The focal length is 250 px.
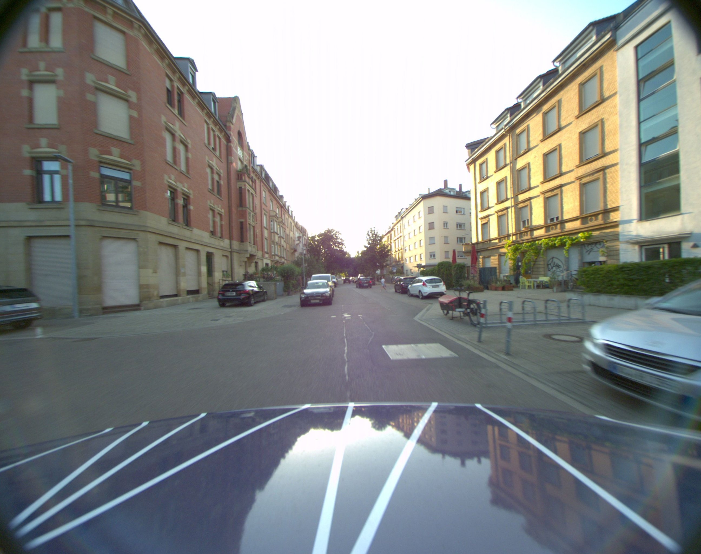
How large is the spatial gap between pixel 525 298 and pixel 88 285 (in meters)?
22.0

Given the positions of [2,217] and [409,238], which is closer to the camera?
[2,217]

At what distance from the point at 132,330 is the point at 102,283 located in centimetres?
527

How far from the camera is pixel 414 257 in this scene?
54.2 metres

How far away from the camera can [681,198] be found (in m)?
11.9

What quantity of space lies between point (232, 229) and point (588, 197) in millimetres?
28170

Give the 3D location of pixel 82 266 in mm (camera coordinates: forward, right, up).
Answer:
(11479, -12577, 610)

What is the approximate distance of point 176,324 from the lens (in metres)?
9.98

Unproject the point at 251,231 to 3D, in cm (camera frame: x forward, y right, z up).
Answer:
(2616, -1065, 513)

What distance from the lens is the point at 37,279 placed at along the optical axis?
37.7 ft

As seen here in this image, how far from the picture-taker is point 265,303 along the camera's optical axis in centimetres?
1639

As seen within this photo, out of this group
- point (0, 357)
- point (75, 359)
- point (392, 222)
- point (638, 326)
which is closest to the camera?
point (638, 326)

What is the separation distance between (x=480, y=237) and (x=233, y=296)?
27257 millimetres

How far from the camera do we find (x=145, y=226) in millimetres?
13130

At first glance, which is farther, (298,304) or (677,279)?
(298,304)

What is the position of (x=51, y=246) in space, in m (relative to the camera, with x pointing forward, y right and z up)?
(11.54, -14.10, 1.58)

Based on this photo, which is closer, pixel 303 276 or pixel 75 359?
pixel 75 359

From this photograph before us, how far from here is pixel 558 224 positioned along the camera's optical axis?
18.8m

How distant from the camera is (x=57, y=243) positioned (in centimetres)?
1157

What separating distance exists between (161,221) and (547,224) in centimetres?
2710

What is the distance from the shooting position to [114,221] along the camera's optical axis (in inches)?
481

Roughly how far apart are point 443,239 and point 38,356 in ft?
157

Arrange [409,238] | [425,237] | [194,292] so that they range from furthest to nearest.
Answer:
[409,238], [425,237], [194,292]
